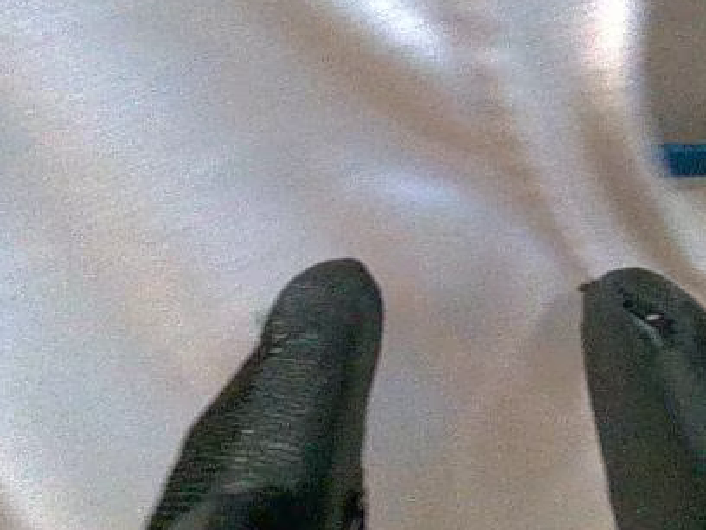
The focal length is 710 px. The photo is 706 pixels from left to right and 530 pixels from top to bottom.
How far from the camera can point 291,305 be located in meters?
0.082

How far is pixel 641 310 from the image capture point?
8.1 centimetres

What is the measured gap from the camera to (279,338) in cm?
7.6

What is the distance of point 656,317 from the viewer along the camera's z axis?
0.078 meters

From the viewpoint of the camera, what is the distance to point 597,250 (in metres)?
0.107

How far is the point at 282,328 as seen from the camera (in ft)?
0.255

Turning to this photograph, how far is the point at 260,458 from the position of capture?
0.209 ft

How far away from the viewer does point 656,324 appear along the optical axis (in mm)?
77
